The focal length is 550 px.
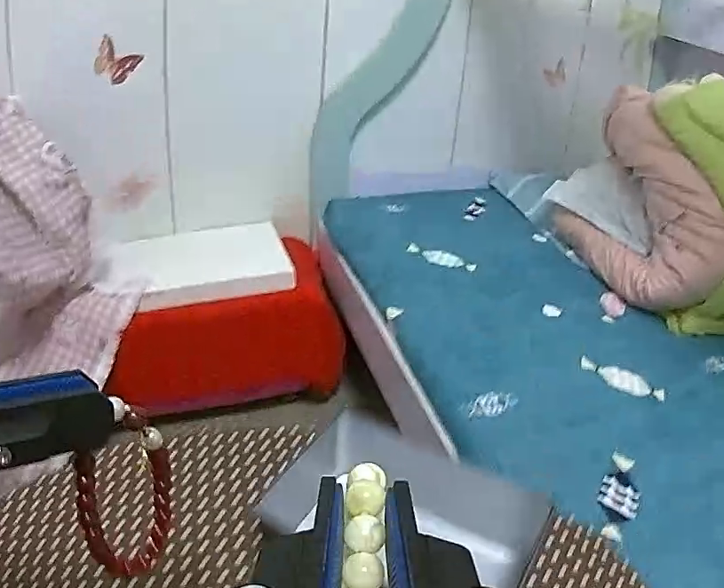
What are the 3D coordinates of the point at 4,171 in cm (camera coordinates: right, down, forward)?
(-70.1, -26.4, 90.4)

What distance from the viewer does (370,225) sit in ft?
4.586

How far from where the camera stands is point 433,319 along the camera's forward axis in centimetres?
106.1

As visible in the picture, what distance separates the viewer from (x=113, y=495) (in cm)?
34.4

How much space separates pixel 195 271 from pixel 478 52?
0.972 m

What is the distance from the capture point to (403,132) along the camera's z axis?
149.8 cm

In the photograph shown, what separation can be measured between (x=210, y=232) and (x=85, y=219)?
1.397ft

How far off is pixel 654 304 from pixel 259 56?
110.4cm

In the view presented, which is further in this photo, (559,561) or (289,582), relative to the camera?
(559,561)

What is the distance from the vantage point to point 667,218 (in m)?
1.055

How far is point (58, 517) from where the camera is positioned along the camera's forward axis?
0.321 metres

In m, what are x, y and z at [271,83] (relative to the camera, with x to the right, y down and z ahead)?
(-0.229, -0.546, 1.327)

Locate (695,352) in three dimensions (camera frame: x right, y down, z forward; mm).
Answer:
(711, 105, 1013)

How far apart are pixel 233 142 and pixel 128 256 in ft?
1.310

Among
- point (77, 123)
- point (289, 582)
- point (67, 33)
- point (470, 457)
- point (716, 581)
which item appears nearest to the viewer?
point (289, 582)

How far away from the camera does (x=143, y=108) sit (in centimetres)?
125.6

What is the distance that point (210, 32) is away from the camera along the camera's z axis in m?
1.211

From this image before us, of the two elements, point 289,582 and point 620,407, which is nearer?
point 289,582

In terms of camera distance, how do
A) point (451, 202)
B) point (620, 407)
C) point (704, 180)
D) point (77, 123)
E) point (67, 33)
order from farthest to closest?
point (451, 202), point (77, 123), point (67, 33), point (704, 180), point (620, 407)

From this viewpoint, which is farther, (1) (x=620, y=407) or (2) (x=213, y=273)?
(2) (x=213, y=273)

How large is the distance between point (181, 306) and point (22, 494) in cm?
89.0

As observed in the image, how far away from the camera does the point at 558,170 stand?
5.564 feet

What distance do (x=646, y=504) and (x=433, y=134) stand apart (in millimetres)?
1156
